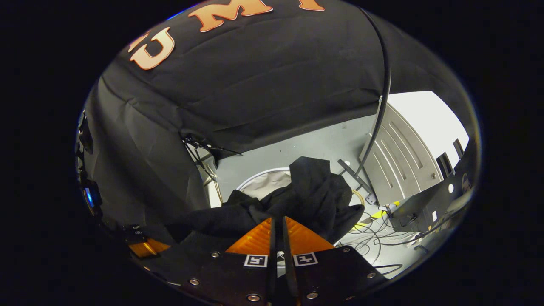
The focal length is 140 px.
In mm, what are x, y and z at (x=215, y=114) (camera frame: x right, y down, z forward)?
(-398, -319, 826)

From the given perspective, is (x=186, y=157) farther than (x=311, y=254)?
Yes

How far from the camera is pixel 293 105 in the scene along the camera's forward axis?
871mm

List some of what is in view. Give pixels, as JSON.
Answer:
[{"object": "black cable", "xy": [385, 101]}, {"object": "garment", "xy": [317, 193]}, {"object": "hamper", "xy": [259, 180]}, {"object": "grey ribbed panel", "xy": [397, 157]}]

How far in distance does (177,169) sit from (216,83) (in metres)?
0.719

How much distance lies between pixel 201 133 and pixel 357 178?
1232mm

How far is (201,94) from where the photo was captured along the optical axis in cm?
65.9

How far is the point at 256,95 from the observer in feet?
2.487

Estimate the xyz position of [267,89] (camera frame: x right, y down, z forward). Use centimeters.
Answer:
(-3.6, -46.0, 73.3)

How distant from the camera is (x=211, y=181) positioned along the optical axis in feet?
3.575

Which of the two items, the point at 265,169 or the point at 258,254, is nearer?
the point at 258,254

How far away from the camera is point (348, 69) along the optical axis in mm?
615

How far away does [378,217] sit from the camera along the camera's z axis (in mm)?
629

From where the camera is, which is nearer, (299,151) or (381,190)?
(381,190)

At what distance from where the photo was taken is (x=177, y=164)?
0.786 metres

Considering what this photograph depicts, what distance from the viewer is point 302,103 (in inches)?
33.84

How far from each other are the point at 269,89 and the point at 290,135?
0.493 metres

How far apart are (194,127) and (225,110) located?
0.955 ft
